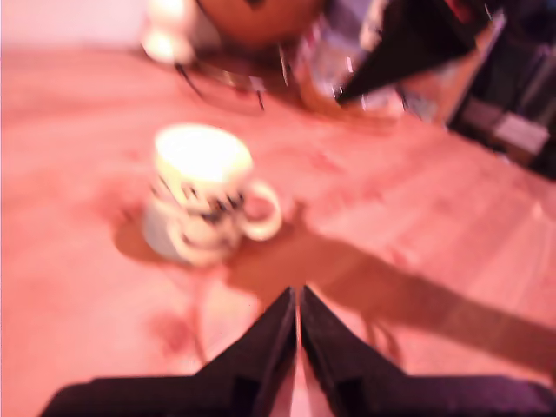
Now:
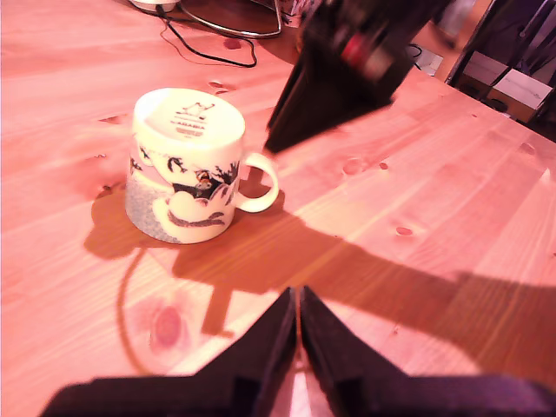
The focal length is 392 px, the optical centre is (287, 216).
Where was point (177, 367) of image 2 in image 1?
[186, 371]
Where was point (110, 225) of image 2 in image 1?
[129, 246]
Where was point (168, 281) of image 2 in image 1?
[179, 296]
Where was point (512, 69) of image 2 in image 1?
[509, 117]
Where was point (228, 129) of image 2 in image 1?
[236, 160]
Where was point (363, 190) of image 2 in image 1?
[360, 220]
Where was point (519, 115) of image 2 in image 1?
[521, 159]
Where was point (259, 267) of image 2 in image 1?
[262, 285]
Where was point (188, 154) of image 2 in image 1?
[202, 182]
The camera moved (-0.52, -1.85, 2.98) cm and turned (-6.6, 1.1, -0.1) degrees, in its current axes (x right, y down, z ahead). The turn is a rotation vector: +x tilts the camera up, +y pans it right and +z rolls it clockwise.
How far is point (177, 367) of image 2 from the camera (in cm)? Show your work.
In image 1: (186, 371)
Lens distortion: small
Without the rotation = (186, 371) rotated by (6.6, -1.1, 0.1) degrees = (182, 321)
Shift in y = 321 − 367 = -46 px
Pixels from centre = 321 − 216 = 105 px
Depth = (focal length × move down − pixels from centre × move ahead) ÷ shift = (392 × (-1.85) − 105 × 2.98) ÷ (-46) = (-725.2 − 312.9) ÷ (-46) = -1038.1 ÷ (-46) = 22.6 cm
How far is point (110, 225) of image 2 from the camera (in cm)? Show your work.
In image 1: (129, 246)
Lens distortion: small
Without the rotation = (129, 246) rotated by (6.6, -1.1, 0.1) degrees = (121, 201)
Shift in y = 201 − 225 = -24 px
Pixels from centre = 201 − 216 = -15 px
Depth = (focal length × move down − pixels from centre × move ahead) ÷ shift = (392 × (-1.85) − (-15) × 2.98) ÷ (-24) = (-725.2 − (-44.7)) ÷ (-24) = -680.5 ÷ (-24) = 28.4 cm
